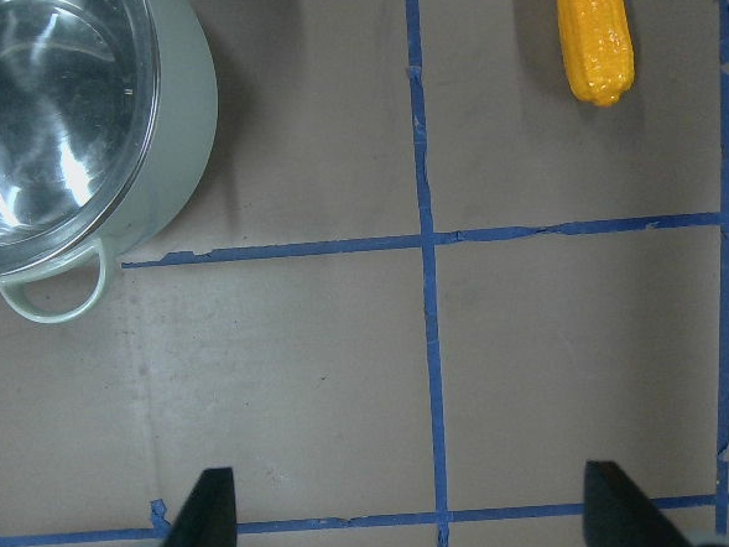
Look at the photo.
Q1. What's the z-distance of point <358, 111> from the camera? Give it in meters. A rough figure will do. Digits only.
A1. 0.44

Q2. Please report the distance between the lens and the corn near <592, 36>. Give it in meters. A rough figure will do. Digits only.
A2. 0.40

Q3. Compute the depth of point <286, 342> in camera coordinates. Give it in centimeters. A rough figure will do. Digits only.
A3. 47

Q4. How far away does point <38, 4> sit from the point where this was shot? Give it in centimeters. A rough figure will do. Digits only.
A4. 38

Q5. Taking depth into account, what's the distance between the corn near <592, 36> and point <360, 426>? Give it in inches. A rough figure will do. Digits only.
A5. 14

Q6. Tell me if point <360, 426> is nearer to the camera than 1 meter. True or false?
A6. true

